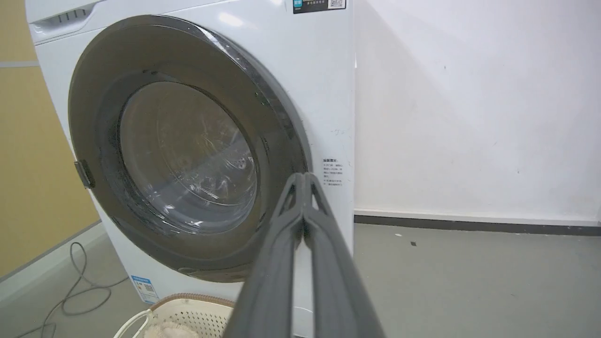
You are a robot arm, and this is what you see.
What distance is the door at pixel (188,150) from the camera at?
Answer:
roughly 47.8 cm
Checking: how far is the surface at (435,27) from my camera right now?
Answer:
roughly 66.7 cm
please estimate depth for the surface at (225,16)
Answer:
roughly 31.3 cm
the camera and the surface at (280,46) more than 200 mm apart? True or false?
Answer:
true
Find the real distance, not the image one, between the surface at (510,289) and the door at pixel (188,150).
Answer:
roughly 95.2 cm
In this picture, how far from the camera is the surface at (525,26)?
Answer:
roughly 61.4 cm
